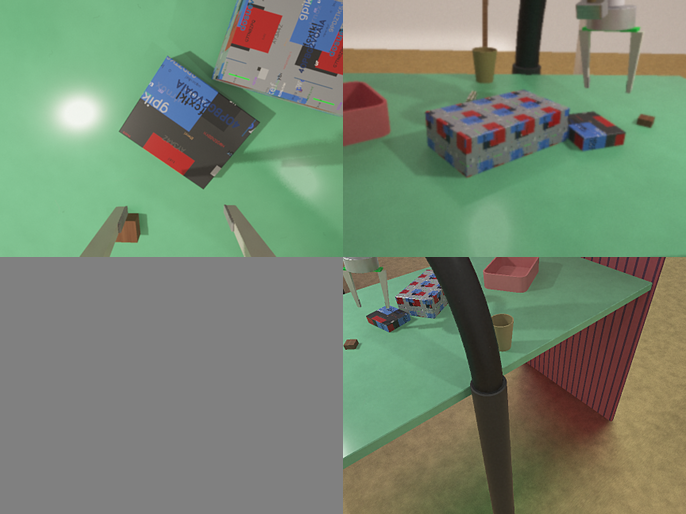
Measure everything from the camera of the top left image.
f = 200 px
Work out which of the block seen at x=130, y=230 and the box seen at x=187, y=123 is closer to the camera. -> The box is nearer.
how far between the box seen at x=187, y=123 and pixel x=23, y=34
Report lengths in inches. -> Estimated: 7.8 in.
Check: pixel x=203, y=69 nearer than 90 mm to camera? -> no
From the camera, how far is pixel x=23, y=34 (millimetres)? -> About 216 mm from the camera.
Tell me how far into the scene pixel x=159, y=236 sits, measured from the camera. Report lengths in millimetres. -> Depth: 259 mm.
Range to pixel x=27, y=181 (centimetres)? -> Around 25.9 cm.
